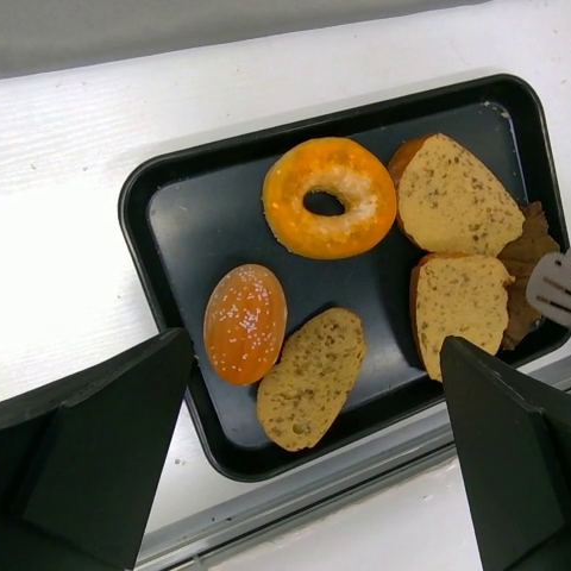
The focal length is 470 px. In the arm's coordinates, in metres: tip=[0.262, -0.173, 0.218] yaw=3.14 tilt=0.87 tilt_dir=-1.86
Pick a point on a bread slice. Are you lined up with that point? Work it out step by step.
Bread slice: at (303, 393)
Where the gripper would land if lowered vertically: (242, 300)
Offset right in the image ≈ 0.046 m
Offset up in the image ≈ -0.070 m
Image right, in the arm's axes = (cos(yaw), sin(yaw)) = (cos(3.14), sin(3.14)) = (-1.000, 0.002)
Image up, in the arm's axes = (-sin(yaw), cos(yaw)) = (-0.002, -1.000)
Move = offset right × image right + offset up × image up = 0.046 × (-1.000, 0.002) + (-0.070) × (-0.002, -1.000) = (-0.046, 0.070) m
Goal = tip + move = (0.262, -0.173) + (-0.046, 0.070) = (0.216, -0.103) m
Distance to move = √((-0.046)² + 0.070²) = 0.084 m
Lined up (within 0.02 m)? 0.084 ≥ 0.02, so no
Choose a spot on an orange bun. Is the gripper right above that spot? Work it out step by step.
Orange bun: at (245, 312)
Where the gripper would land if lowered vertically: (242, 300)
Offset right in the image ≈ 0.002 m
Offset up in the image ≈ -0.008 m
Image right, in the arm's axes = (cos(yaw), sin(yaw)) = (cos(3.14), sin(3.14)) = (-1.000, 0.002)
Image up, in the arm's axes = (-sin(yaw), cos(yaw)) = (-0.002, -1.000)
Move = offset right × image right + offset up × image up = 0.002 × (-1.000, 0.002) + (-0.008) × (-0.002, -1.000) = (-0.002, 0.008) m
Goal = tip + move = (0.262, -0.173) + (-0.002, 0.008) = (0.260, -0.165) m
Distance to move = √((-0.002)² + 0.008²) = 0.008 m
Lined up (within 0.02 m)? 0.008 < 0.02, so yes
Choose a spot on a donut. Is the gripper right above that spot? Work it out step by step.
Donut: at (333, 165)
Where the gripper would land if lowered vertically: (242, 300)
Offset right in the image ≈ 0.062 m
Offset up in the image ≈ 0.090 m
Image right, in the arm's axes = (cos(yaw), sin(yaw)) = (cos(3.14), sin(3.14)) = (-1.000, 0.002)
Image up, in the arm's axes = (-sin(yaw), cos(yaw)) = (-0.002, -1.000)
Move = offset right × image right + offset up × image up = 0.062 × (-1.000, 0.002) + 0.090 × (-0.002, -1.000) = (-0.062, -0.090) m
Goal = tip + move = (0.262, -0.173) + (-0.062, -0.090) = (0.200, -0.263) m
Distance to move = √((-0.062)² + (-0.090)²) = 0.109 m
Lined up (within 0.02 m)? 0.109 ≥ 0.02, so no
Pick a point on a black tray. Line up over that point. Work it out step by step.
Black tray: at (193, 223)
Where the gripper would land if lowered vertically: (242, 300)
Offset right in the image ≈ -0.029 m
Offset up in the image ≈ 0.052 m
Image right, in the arm's axes = (cos(yaw), sin(yaw)) = (cos(3.14), sin(3.14)) = (-1.000, 0.002)
Image up, in the arm's axes = (-sin(yaw), cos(yaw)) = (-0.002, -1.000)
Move = offset right × image right + offset up × image up = -0.029 × (-1.000, 0.002) + 0.052 × (-0.002, -1.000) = (0.029, -0.052) m
Goal = tip + move = (0.262, -0.173) + (0.029, -0.052) = (0.291, -0.225) m
Distance to move = √(0.029² + (-0.052)²) = 0.060 m
Lined up before the move (within 0.02 m)? 0.060 ≥ 0.02, so no
